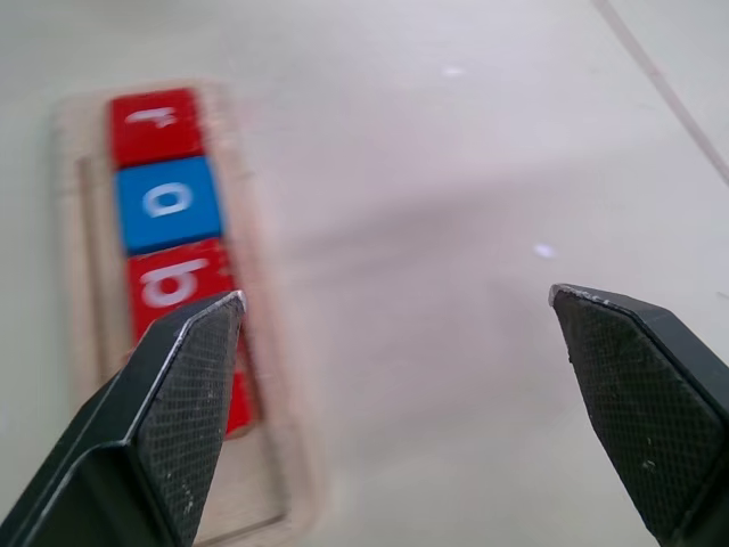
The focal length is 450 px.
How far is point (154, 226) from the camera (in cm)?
14.5
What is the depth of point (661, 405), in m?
0.066
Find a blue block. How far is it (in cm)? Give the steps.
Pixel: (165, 198)
Edge pixels: (120, 214), (215, 195)
Size in the image = √((215 − 120)² + (214 − 195)²) = 97 px
True size ≈ 3.1 cm
Depth = focal length × true size / size in the image = 450 × 3.1 / 97 = 14.4 cm
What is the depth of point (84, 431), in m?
0.056
